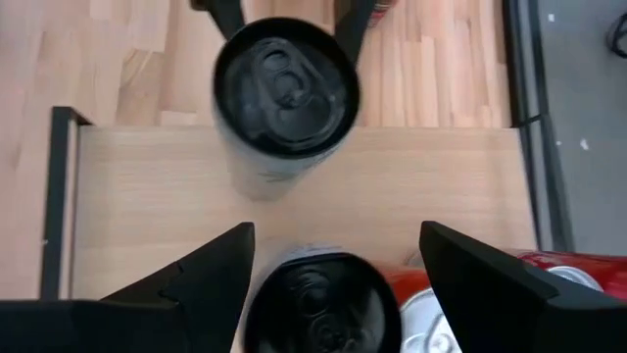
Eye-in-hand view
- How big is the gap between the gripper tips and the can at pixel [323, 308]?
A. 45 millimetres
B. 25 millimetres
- B.
